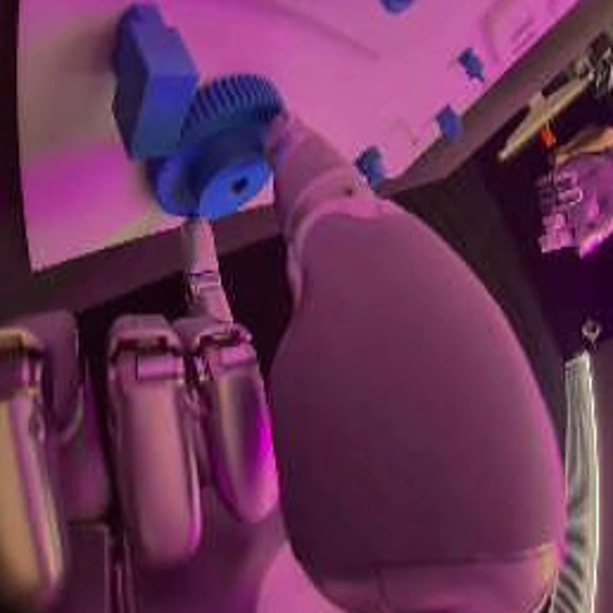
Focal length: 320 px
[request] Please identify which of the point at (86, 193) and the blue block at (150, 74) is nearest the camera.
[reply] The blue block at (150, 74).
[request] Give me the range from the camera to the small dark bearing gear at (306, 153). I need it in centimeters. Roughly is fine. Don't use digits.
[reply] Not in the image.
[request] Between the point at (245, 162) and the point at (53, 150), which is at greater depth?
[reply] The point at (245, 162).
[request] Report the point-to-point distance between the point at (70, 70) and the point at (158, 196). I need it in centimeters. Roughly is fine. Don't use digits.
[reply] Five centimetres.
